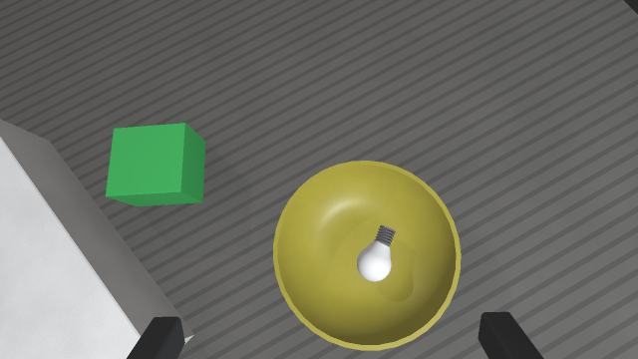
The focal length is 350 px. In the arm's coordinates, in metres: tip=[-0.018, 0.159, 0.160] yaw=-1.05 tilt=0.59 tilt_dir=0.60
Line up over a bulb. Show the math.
Bulb: pixel (377, 256)
Going straight down, the gripper lands at: (340, 298)
Gap right in the image ≈ 0.026 m
Gap up in the image ≈ 0.027 m
Image right, in the arm's axes = (cos(yaw), sin(yaw)) = (cos(-1.05), sin(-1.05)) = (0.498, -0.867)
Image up, in the arm's axes = (-sin(yaw), cos(yaw)) = (0.867, 0.498)
Move = gap right × image right + gap up × image up = 0.026 × (0.498, -0.867) + 0.027 × (0.867, 0.498) = (0.036, -0.009) m
Target = tip + move = (-0.018, 0.159) + (0.036, -0.009) = (0.018, 0.150) m
Length of the move = √(0.036² + (-0.009)²) = 0.037 m
Lined up to begin with (within 0.02 m)? 0.037 ≥ 0.02, so no
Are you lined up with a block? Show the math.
Block: pixel (157, 165)
Going straight down, the gripper lands at: (340, 298)
Gap right in the image ≈ -0.124 m
Gap up in the image ≈ 0.092 m
Image right, in the arm's axes = (cos(yaw), sin(yaw)) = (cos(-1.05), sin(-1.05)) = (0.498, -0.867)
Image up, in the arm's axes = (-sin(yaw), cos(yaw)) = (0.867, 0.498)
Move = gap right × image right + gap up × image up = -0.124 × (0.498, -0.867) + 0.092 × (0.867, 0.498) = (0.018, 0.153) m
Target = tip + move = (-0.018, 0.159) + (0.018, 0.153) = (0.000, 0.312) m
Length of the move = √(0.018² + 0.153²) = 0.154 m
Lined up (within 0.02 m)? 0.154 ≥ 0.02, so no
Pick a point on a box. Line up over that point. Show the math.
Box: pixel (65, 263)
Going straight down, the gripper lands at: (340, 298)
Gap right in the image ≈ -0.163 m
Gap up in the image ≈ 0.025 m
Image right, in the arm's axes = (cos(yaw), sin(yaw)) = (cos(-1.05), sin(-1.05)) = (0.498, -0.867)
Image up, in the arm's axes = (-sin(yaw), cos(yaw)) = (0.867, 0.498)
Move = gap right × image right + gap up × image up = -0.163 × (0.498, -0.867) + 0.025 × (0.867, 0.498) = (-0.059, 0.154) m
Target = tip + move = (-0.018, 0.159) + (-0.059, 0.154) = (-0.077, 0.313) m
Length of the move = √((-0.059)² + 0.154²) = 0.165 m
Lined up to begin with (within 0.02 m)? 0.165 ≥ 0.02, so no
